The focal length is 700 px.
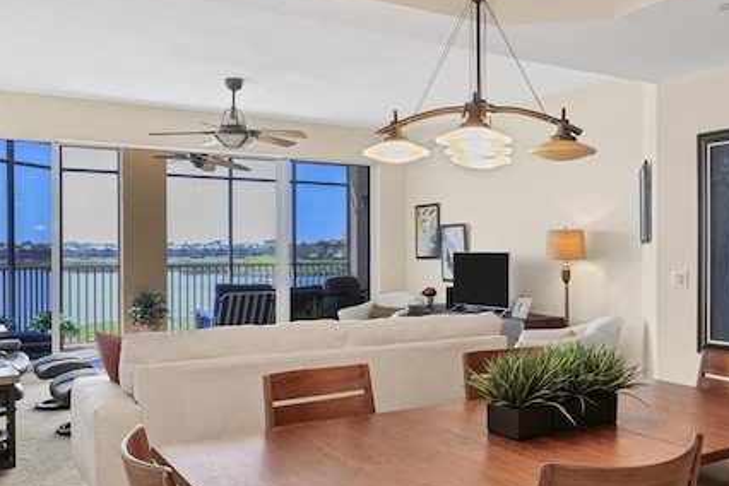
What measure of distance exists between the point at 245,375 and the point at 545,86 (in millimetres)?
4151

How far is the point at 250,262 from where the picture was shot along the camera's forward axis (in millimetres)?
9231

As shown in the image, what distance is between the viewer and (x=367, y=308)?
8082 mm

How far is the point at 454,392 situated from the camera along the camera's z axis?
3732 millimetres

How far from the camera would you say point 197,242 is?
29.7ft

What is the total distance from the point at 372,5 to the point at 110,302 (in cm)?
694

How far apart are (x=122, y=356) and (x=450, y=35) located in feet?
7.37

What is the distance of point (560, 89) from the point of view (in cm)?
628

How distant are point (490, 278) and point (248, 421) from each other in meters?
3.90

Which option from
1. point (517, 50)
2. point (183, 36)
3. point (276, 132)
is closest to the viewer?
point (517, 50)

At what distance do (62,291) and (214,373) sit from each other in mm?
4693

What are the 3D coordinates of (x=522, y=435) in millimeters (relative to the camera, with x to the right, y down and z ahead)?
(481, 585, 2073)

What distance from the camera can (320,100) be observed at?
698 cm

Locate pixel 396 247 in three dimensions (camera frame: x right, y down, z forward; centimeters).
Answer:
(41, 6, 875)

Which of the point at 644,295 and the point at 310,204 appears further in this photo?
the point at 310,204

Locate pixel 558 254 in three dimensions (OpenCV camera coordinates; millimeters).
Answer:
(1660, 95, 5837)

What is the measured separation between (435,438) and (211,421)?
1.38 m

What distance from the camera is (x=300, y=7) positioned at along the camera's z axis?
10.8 ft

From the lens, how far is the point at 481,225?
7371 mm

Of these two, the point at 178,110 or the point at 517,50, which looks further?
the point at 178,110

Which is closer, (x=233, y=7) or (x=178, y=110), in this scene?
(x=233, y=7)

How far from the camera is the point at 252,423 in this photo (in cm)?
325

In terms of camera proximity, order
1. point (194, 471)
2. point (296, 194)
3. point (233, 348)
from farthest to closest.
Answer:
point (296, 194)
point (233, 348)
point (194, 471)
